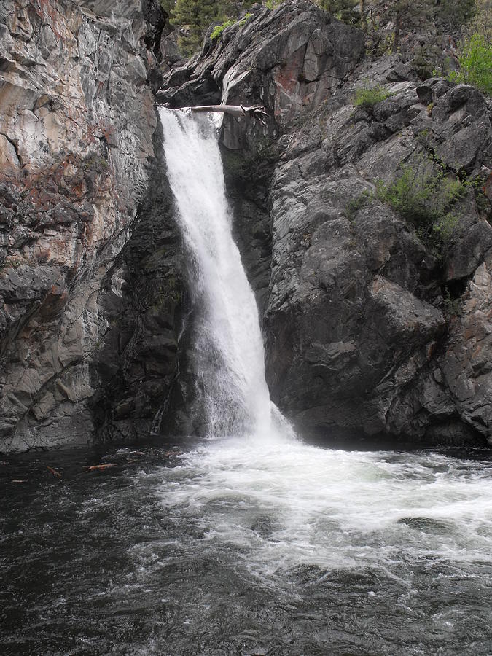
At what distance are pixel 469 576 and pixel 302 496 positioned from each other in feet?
11.9

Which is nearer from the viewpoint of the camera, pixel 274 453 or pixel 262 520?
pixel 262 520

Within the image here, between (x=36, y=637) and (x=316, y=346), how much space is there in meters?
10.9

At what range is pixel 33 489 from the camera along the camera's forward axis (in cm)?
1011

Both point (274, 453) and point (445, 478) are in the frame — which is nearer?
point (445, 478)

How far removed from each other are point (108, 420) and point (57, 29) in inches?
468

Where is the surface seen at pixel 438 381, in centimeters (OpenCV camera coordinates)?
(597, 166, 1445)

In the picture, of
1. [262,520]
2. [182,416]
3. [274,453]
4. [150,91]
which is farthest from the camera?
[150,91]

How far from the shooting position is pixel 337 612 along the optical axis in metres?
5.61

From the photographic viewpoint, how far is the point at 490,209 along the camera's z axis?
50.9ft

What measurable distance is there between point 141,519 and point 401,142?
15.0 m

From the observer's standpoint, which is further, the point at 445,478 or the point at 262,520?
the point at 445,478

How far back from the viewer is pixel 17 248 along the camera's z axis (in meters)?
12.0

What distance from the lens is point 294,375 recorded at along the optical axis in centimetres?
1509

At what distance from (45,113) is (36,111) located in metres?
0.29

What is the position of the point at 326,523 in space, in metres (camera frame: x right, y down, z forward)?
(1.39, 3.37, 8.01)

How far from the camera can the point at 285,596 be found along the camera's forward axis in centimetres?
590

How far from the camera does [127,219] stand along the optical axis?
616 inches

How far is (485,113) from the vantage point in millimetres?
15844

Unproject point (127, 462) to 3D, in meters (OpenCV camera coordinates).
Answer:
(-3.11, 3.54, 12.27)

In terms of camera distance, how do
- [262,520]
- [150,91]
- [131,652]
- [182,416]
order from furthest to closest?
1. [150,91]
2. [182,416]
3. [262,520]
4. [131,652]

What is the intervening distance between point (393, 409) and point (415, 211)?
21.3 ft

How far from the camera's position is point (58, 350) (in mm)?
13922
